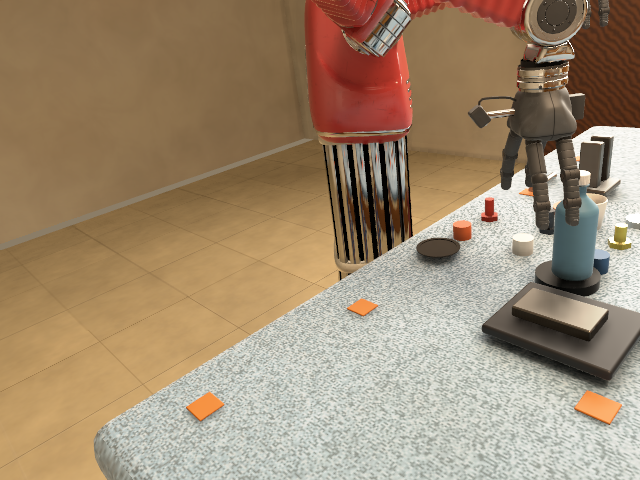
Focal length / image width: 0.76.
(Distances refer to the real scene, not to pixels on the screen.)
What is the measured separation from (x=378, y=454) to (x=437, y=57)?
12.254ft

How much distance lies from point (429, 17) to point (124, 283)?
9.407 ft

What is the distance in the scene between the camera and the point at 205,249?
2.967 meters

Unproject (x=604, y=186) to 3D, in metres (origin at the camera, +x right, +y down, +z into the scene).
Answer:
(0.587, -0.110, 1.017)

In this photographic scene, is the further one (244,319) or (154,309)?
(154,309)

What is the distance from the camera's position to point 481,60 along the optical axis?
11.579 feet

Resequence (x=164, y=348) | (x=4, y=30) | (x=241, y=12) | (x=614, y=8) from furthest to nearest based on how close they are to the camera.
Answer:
1. (x=241, y=12)
2. (x=4, y=30)
3. (x=614, y=8)
4. (x=164, y=348)

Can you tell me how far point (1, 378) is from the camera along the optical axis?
6.719 ft

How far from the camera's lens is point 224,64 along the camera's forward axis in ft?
14.636

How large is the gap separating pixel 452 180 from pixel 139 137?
8.337 feet

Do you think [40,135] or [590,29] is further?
[40,135]

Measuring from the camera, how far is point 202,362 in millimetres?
1959

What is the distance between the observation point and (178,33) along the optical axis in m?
4.112

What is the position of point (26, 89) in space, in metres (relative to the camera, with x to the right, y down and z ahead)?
(-2.064, -1.058, 3.464)

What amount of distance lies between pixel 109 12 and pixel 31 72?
74.2cm

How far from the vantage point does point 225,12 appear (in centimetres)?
435.7

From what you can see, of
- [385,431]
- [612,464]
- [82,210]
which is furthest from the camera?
[82,210]

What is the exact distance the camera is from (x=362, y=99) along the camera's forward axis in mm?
1049

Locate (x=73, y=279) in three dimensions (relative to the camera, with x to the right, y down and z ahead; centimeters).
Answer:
(-142.0, 22.8, 283.7)

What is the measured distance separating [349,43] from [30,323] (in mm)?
2220

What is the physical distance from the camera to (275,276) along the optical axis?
2.532 metres

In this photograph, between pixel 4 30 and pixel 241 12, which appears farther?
pixel 241 12

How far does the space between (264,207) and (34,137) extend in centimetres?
174.8
